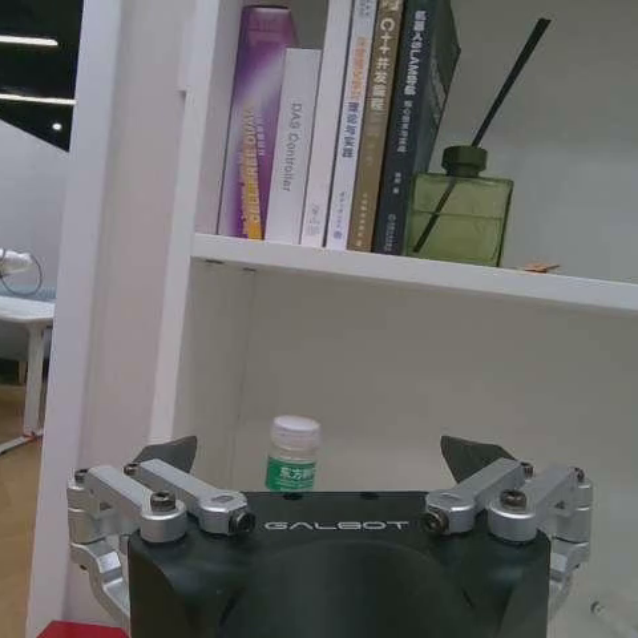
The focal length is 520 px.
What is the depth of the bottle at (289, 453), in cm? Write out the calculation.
True size ≈ 3.7 cm
Opposite edges: (271, 451), (316, 457)
Size in the image = √((316 − 271)² + (457 − 451)²) = 45 px
Depth = focal length × true size / size in the image = 520 × 3.7 / 45 = 42.8 cm
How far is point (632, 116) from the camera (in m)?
0.571
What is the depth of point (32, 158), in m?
4.755
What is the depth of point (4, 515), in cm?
210.4
